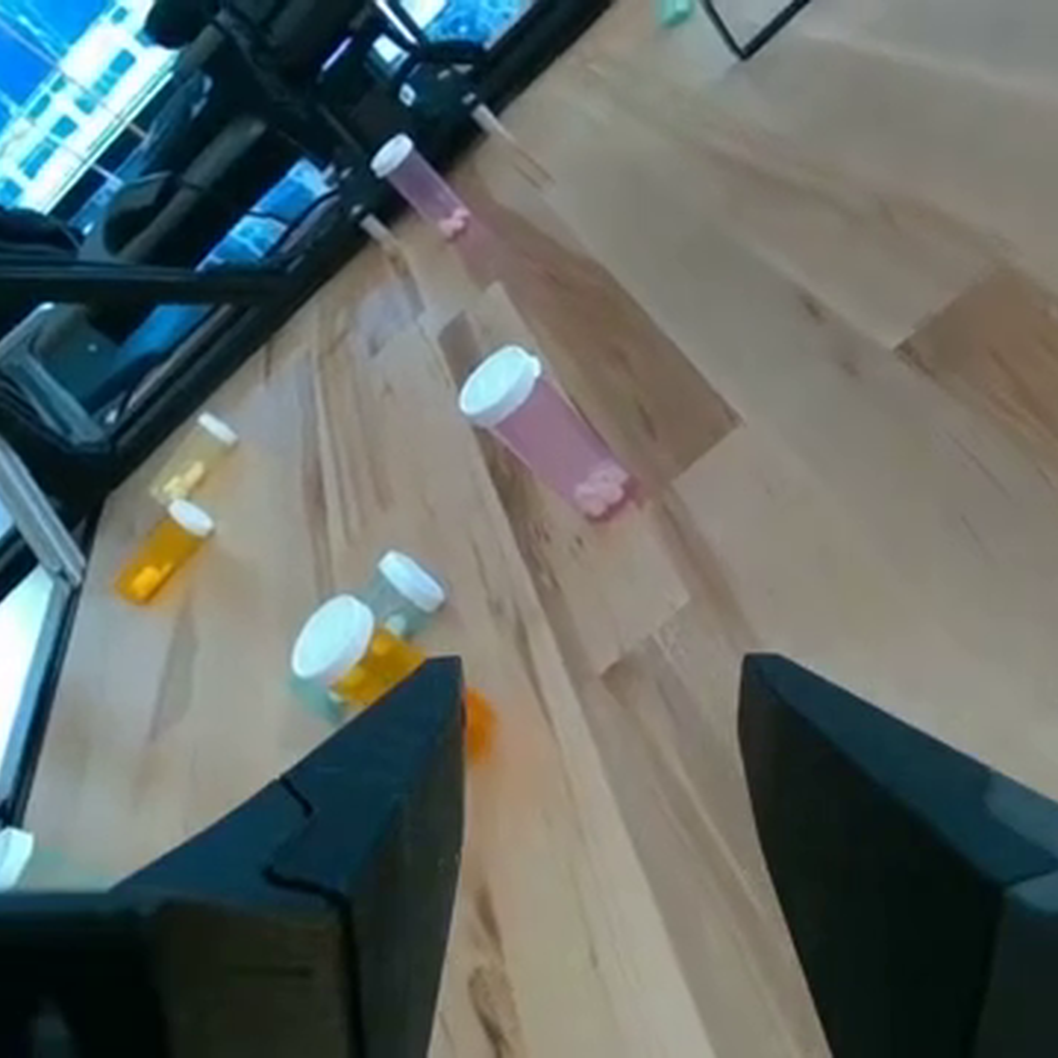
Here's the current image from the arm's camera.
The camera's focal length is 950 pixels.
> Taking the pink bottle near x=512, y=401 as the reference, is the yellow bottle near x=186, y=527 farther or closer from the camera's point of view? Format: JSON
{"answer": "farther"}
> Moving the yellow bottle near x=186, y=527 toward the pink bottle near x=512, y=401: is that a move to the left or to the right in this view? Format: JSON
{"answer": "right"}
